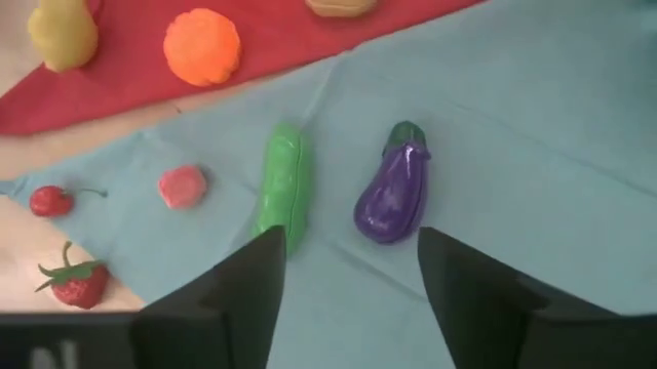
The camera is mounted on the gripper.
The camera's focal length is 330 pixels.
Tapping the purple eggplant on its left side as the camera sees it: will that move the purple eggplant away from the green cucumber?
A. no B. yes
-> B.
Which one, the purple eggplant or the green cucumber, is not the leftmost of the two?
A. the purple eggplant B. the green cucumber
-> A.
